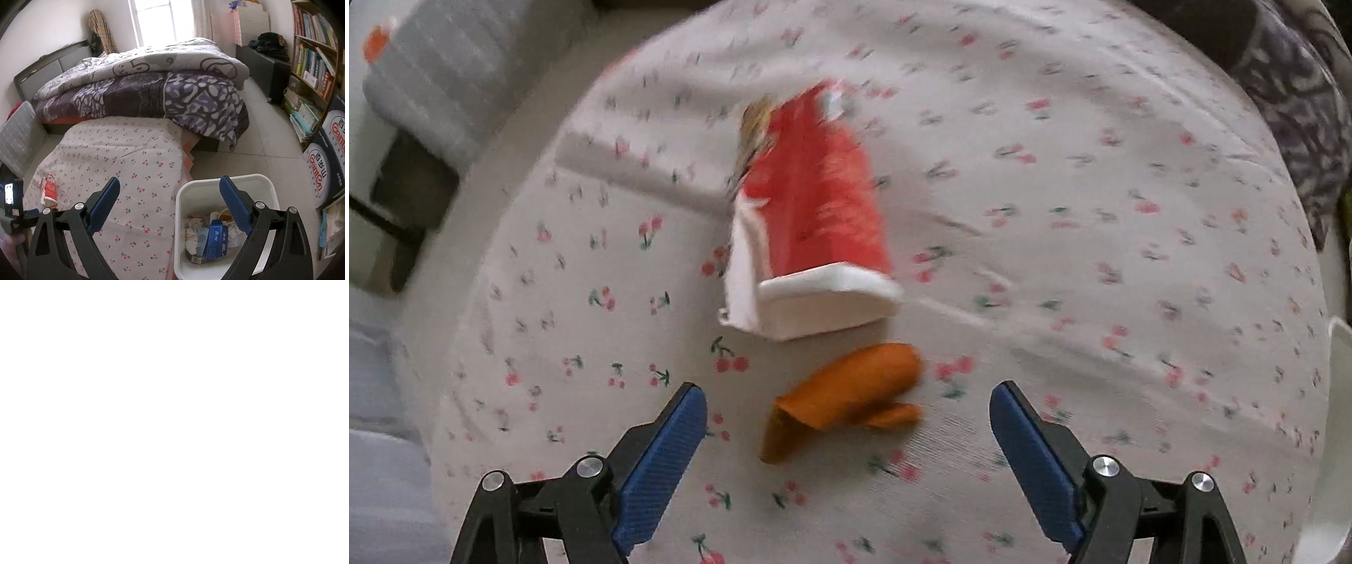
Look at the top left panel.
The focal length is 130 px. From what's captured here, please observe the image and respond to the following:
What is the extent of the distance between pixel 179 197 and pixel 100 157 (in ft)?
0.80

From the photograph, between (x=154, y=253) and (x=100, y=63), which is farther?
(x=100, y=63)

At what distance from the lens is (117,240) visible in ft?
0.64

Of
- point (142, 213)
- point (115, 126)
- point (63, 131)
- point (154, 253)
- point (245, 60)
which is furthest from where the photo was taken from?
point (245, 60)

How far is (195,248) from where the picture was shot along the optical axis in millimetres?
285

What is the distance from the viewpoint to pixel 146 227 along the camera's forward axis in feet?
0.70

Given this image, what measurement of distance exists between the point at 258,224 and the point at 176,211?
0.20 meters

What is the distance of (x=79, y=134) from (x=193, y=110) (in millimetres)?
441

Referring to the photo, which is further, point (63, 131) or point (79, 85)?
point (63, 131)

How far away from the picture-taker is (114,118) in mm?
474

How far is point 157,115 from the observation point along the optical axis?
46.7cm

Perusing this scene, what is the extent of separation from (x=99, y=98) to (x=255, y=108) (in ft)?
3.38

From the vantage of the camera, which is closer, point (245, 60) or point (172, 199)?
point (172, 199)

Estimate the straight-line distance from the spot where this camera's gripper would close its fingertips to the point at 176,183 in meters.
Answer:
0.15

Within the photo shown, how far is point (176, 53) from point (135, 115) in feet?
1.01

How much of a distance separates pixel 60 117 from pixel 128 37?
2.20m

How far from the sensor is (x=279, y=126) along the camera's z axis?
0.69 meters

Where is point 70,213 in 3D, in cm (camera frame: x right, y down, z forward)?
(-6.1, 4.3, 5.7)

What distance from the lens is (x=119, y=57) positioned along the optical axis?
1.10m

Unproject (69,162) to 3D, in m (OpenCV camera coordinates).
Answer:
(-0.341, 0.065, 0.355)

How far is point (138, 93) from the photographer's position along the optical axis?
1.452 ft

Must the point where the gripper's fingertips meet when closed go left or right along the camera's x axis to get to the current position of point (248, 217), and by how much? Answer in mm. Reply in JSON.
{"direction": "right", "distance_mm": 46}

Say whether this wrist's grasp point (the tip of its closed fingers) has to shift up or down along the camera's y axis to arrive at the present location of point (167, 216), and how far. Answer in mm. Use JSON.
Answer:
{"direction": "down", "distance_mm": 100}

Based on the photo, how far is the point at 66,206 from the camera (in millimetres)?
247

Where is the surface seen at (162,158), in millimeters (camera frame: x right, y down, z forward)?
(-18, 38, 319)

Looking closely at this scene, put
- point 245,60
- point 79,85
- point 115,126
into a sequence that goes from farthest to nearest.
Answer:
point 245,60, point 79,85, point 115,126

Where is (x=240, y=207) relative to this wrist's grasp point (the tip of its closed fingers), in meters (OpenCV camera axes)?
(0.045, 0.006, -0.058)
